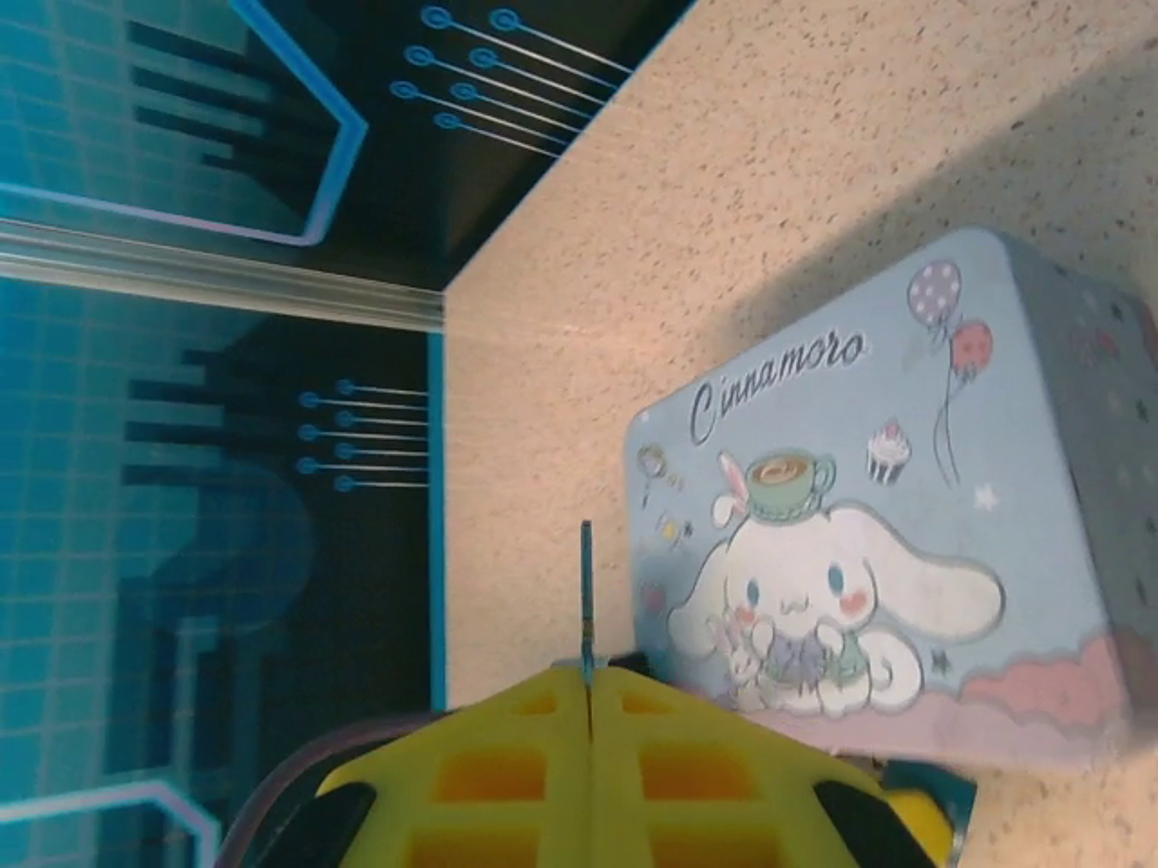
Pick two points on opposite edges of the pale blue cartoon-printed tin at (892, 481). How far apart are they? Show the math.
Actual size ≈ 12.9 cm
Edge pixels: (892, 268), (892, 754)
Size in pixels = 754 − 268 = 486 px
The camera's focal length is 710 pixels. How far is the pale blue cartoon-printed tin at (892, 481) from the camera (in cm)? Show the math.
Distance from the camera = focal length × actual size ÷ size in pixels = 710 × 12.9 ÷ 486 = 18.8 cm
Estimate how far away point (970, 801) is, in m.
0.206
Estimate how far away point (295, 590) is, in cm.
73.6
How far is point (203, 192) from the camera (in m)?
0.623
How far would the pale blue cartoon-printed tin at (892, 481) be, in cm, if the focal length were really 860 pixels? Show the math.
Distance from the camera = focal length × actual size ÷ size in pixels = 860 × 12.9 ÷ 486 = 22.8 cm
